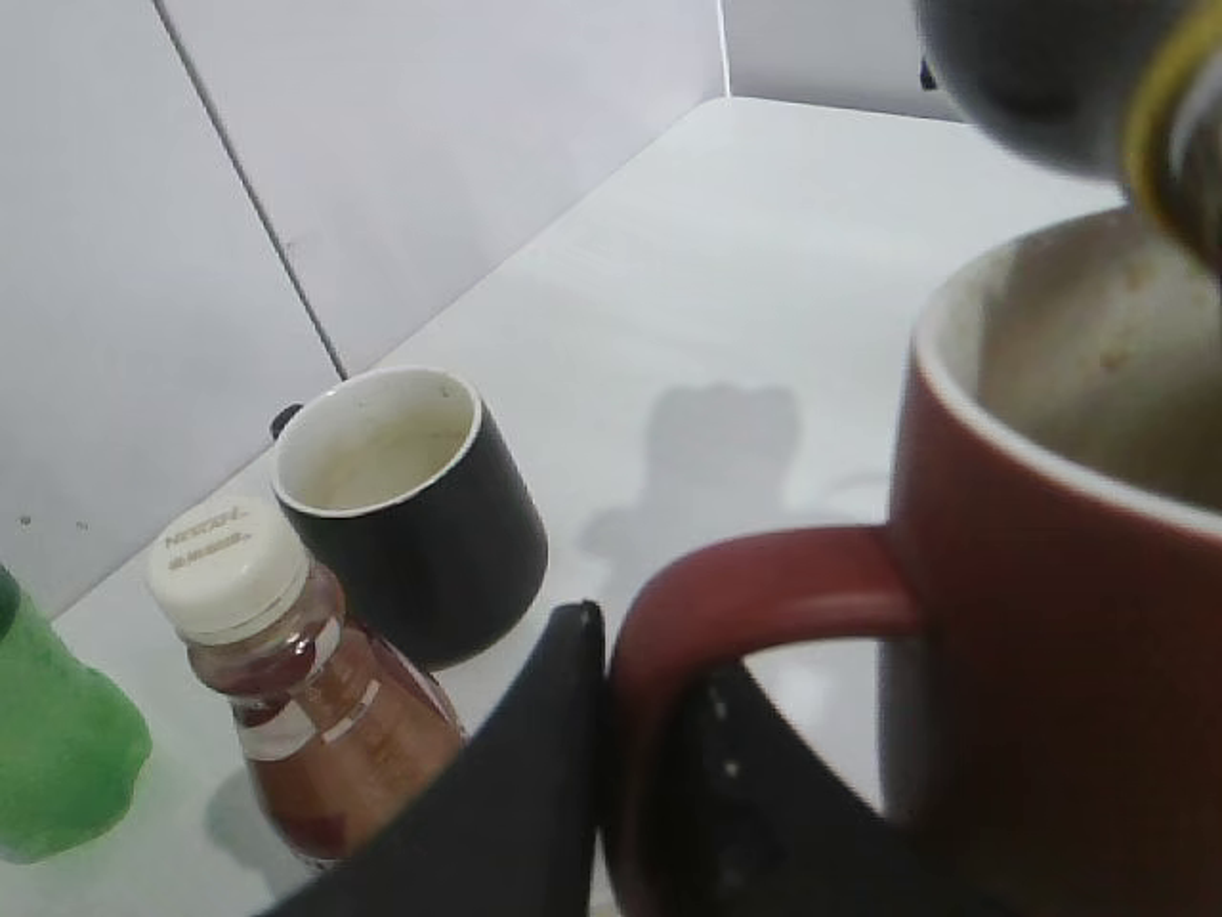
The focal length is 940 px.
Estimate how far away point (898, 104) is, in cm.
62.3
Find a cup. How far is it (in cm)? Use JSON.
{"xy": [401, 535], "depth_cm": 29.7}
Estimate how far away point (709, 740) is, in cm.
8.5
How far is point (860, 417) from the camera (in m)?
0.409
